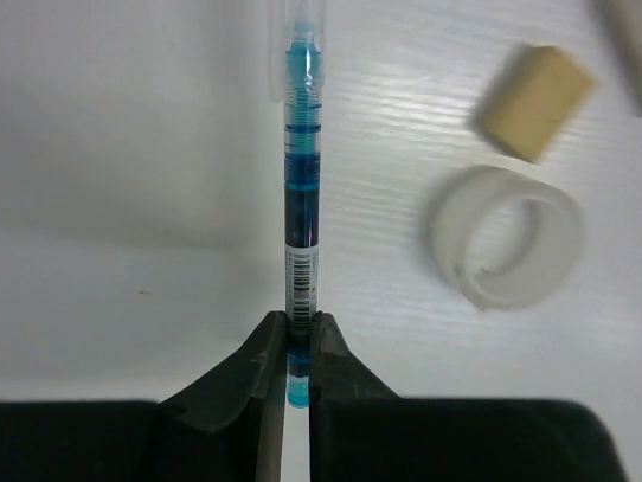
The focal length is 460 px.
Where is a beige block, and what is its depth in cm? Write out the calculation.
Pixel: (549, 87)
Edges: (511, 82), (563, 123)
Span in the image = sqrt((563 - 511)**2 + (123 - 82)**2) = 66 px
Real span ~ 2.3 cm
Depth = focal length * real span / span in the image = 460 * 2.3 / 66 = 16.0 cm
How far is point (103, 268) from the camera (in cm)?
16.5
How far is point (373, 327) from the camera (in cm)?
19.1
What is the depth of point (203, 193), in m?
0.159
